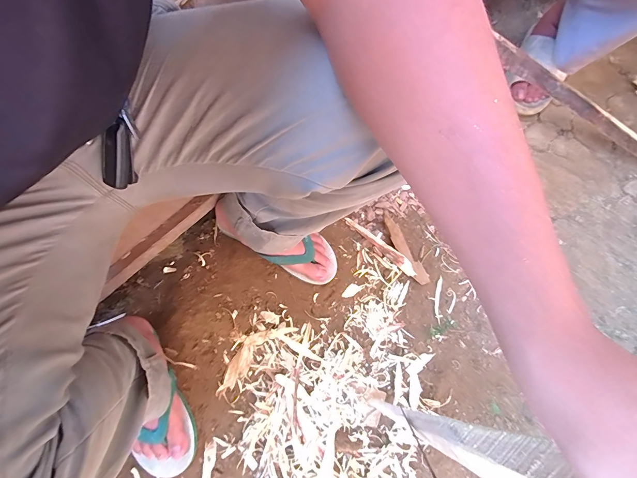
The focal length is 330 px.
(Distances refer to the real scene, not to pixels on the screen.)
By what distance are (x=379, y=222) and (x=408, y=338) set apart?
24.0 cm

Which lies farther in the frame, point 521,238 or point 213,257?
point 213,257

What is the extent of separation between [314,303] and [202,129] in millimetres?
405

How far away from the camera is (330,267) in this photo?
25.39 inches

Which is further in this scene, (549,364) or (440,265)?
(440,265)

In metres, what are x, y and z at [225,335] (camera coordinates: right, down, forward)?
(-0.167, 0.174, 0.593)

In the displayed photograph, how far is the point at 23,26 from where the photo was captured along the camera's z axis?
156mm

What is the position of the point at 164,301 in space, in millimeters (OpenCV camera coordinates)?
(-299, 121, 637)

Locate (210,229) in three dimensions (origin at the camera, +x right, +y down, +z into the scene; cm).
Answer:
(-22.3, -1.9, 67.6)

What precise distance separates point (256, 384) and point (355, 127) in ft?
1.585

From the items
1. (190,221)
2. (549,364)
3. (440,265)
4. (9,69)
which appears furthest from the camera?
(440,265)

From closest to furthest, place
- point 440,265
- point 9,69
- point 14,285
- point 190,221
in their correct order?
1. point 9,69
2. point 14,285
3. point 190,221
4. point 440,265

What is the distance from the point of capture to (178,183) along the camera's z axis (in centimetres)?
38.7

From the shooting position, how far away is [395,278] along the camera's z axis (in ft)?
2.213

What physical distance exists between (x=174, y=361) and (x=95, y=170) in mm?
367

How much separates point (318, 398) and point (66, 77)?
54.6cm

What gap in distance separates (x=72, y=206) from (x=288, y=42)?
0.908 ft

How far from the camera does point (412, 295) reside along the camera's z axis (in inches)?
26.51

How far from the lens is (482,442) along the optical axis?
24.9 centimetres

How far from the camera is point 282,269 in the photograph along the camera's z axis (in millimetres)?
649

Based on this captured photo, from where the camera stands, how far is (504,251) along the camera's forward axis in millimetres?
156

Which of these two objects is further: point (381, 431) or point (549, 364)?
point (381, 431)

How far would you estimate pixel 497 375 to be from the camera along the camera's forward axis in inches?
24.97
